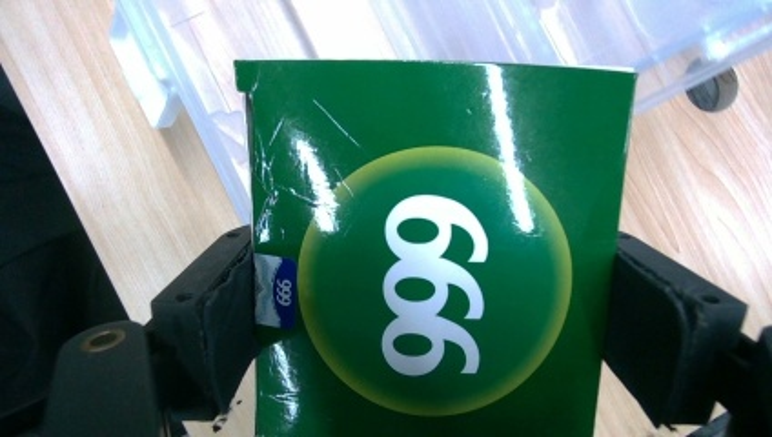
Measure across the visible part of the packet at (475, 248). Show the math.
Physical size ≈ 7.3 cm
Opposite edges: (255, 248), (614, 248)
Size in the image = 614 − 255 = 359 px
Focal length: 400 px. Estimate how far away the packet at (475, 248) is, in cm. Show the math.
Distance from the camera = focal length × physical size / size in the image = 400 × 7.3 / 359 = 8.1 cm
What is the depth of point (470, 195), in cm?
7.6
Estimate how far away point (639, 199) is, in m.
0.331
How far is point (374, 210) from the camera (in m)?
0.077
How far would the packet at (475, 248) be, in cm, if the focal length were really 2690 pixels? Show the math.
Distance from the camera = focal length × physical size / size in the image = 2690 × 7.3 / 359 = 54.7 cm
